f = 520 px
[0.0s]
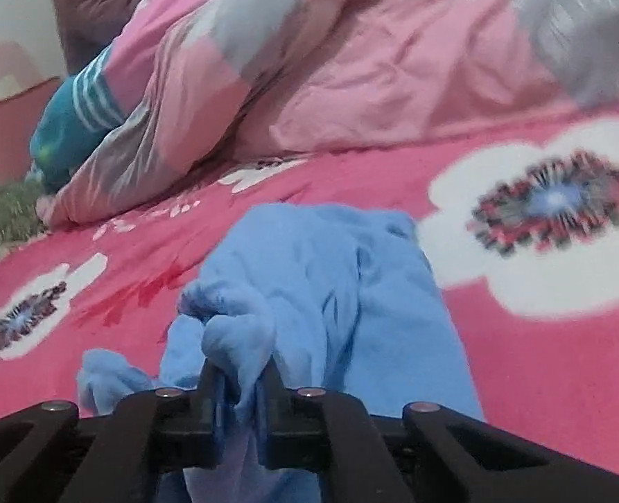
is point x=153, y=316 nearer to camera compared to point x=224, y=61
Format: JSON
{"estimate": true}
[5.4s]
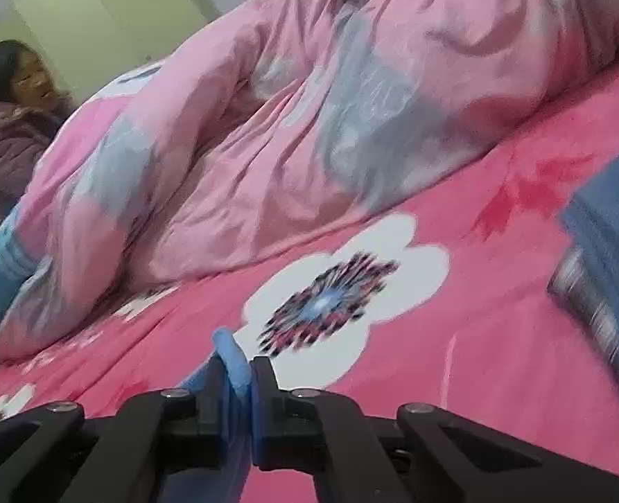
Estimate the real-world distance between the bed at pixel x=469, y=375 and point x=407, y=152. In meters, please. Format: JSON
{"estimate_m": 0.327}
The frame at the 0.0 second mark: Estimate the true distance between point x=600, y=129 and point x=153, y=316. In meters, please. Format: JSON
{"estimate_m": 0.430}
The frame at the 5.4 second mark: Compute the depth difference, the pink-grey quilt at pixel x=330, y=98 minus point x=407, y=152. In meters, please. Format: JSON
{"estimate_m": 0.118}
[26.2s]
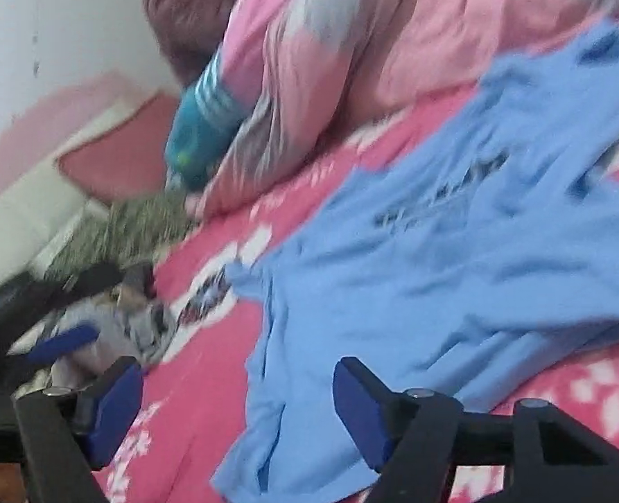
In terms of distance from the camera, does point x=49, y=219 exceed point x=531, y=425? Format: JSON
{"estimate": true}
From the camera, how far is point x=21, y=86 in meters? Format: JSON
{"estimate_m": 1.499}
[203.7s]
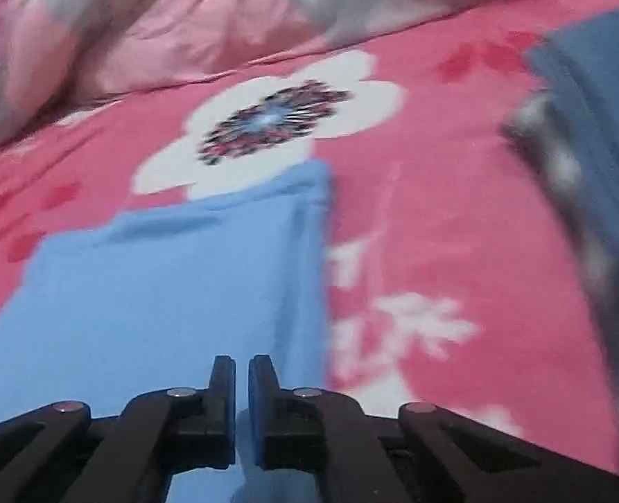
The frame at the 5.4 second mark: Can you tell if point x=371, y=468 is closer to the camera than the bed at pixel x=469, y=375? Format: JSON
{"estimate": true}
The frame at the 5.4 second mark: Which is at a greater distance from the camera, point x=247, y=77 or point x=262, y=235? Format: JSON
{"estimate": "point x=247, y=77"}
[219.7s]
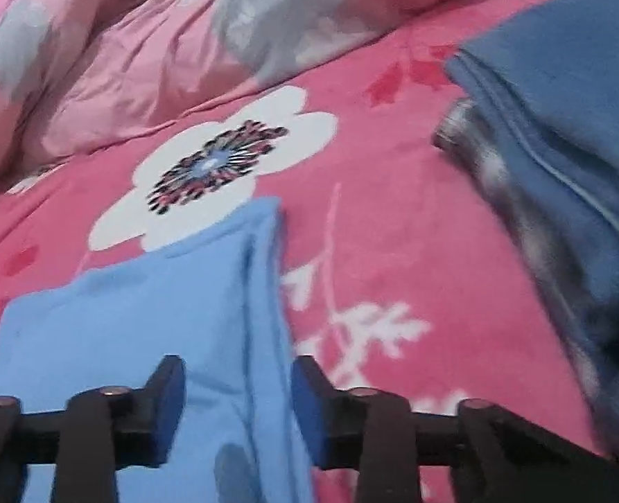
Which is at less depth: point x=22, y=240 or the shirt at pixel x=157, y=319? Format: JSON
{"estimate": "shirt at pixel x=157, y=319"}
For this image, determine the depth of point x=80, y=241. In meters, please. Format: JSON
{"estimate_m": 0.459}
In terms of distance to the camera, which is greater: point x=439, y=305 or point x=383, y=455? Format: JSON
{"estimate": "point x=439, y=305"}
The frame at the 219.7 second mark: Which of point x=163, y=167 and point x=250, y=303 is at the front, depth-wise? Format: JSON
{"estimate": "point x=250, y=303"}
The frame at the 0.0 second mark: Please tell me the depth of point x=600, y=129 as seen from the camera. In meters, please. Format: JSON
{"estimate_m": 0.396}
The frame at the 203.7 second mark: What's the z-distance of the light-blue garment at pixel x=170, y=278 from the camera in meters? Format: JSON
{"estimate_m": 0.263}
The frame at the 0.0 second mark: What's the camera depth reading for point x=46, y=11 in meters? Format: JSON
{"estimate_m": 1.689}
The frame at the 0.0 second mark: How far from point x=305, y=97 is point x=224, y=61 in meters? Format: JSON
{"estimate_m": 0.118}
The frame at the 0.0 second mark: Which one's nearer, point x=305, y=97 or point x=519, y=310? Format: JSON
{"estimate": "point x=519, y=310"}
